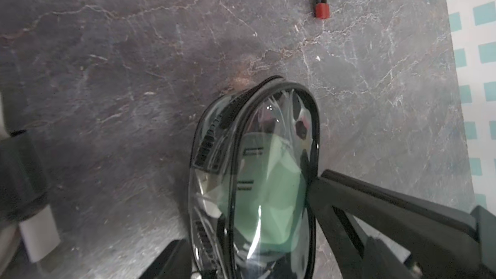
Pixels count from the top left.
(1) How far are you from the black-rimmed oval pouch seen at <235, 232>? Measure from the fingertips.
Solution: About 0.028 m
